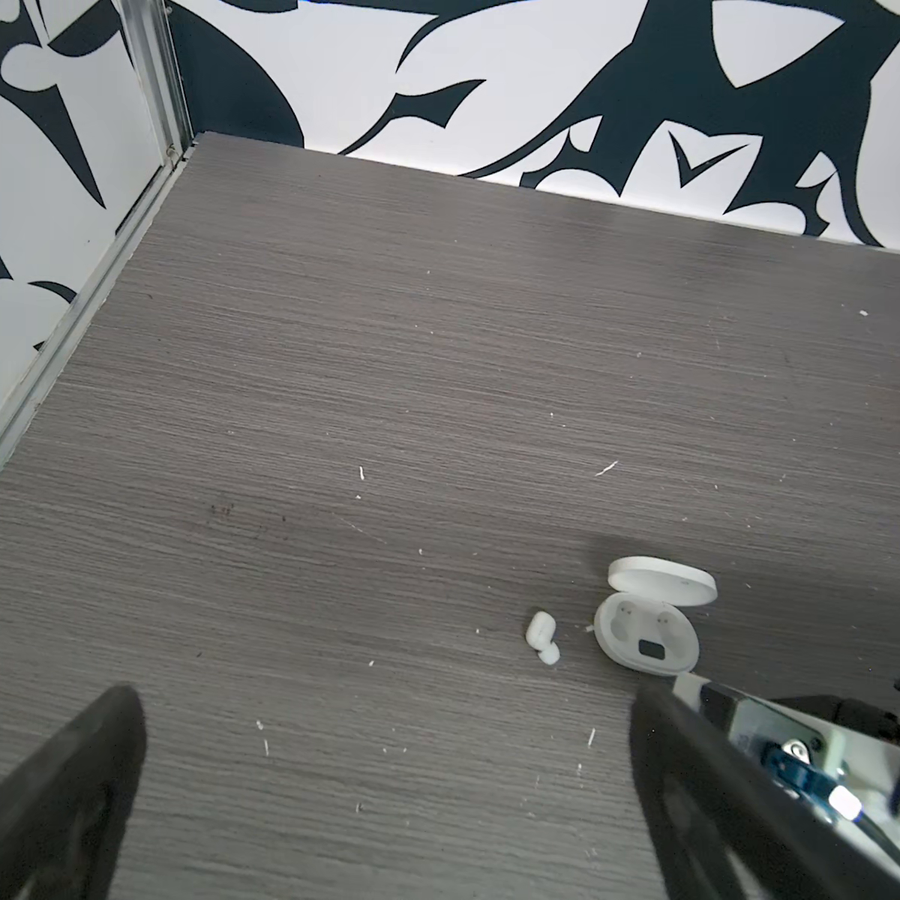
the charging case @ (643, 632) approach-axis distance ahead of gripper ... 15.8cm
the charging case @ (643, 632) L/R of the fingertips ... right
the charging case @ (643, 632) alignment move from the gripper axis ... right by 16.2cm, down by 15.2cm
